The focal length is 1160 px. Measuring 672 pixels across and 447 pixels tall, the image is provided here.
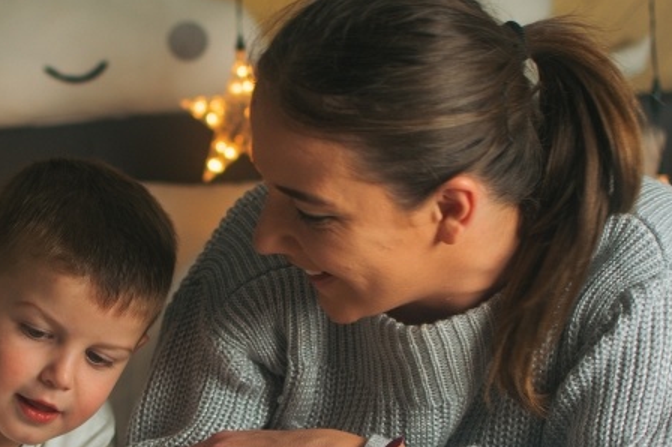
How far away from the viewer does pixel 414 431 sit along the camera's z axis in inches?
49.2

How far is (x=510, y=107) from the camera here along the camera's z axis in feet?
3.64

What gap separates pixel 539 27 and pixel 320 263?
325 mm

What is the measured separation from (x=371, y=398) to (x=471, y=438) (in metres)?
0.12

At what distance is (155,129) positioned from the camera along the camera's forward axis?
7.11 feet

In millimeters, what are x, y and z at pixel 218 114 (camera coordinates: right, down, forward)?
(-207, -191, 2038)

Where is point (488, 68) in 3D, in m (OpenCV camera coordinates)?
(0.14, -0.14, 1.08)

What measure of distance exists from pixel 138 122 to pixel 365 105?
4.01 feet

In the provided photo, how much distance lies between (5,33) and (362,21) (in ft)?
4.43

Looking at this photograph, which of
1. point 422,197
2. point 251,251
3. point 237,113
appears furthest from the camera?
point 237,113

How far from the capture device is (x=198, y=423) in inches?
49.0

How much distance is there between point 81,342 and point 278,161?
29cm

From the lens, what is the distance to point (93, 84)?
2.23 m

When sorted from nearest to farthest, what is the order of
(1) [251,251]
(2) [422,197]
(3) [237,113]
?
(2) [422,197] → (1) [251,251] → (3) [237,113]

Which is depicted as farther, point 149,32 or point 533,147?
point 149,32

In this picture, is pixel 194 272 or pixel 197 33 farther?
pixel 197 33

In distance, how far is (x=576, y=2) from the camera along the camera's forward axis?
7.64 feet

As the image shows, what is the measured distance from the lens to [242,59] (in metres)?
2.10

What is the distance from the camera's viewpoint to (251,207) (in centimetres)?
138

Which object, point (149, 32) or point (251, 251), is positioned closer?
point (251, 251)

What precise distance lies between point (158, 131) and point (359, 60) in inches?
46.8

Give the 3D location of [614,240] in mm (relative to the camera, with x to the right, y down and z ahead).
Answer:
(271, 18, 1179)

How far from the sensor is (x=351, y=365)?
4.24ft
